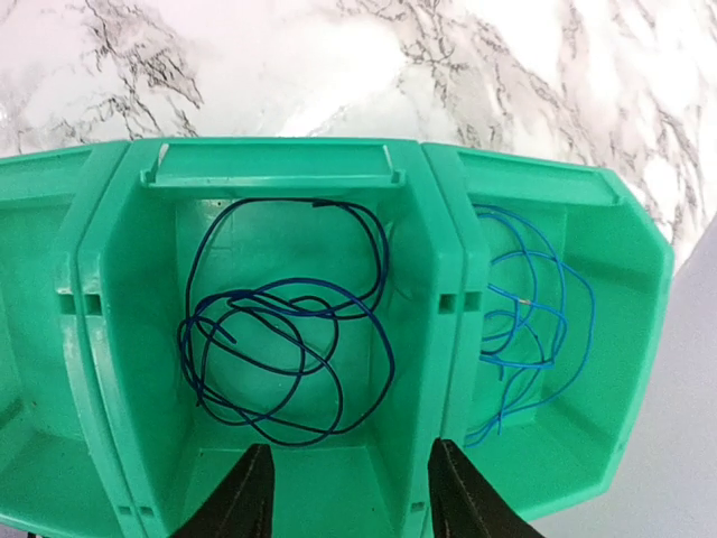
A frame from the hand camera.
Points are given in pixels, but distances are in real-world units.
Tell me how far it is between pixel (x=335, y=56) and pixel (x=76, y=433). approx. 26.4 cm
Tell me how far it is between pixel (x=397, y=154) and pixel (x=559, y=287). approx. 14.0 cm
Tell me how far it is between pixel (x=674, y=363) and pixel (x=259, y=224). approx. 33.7 cm
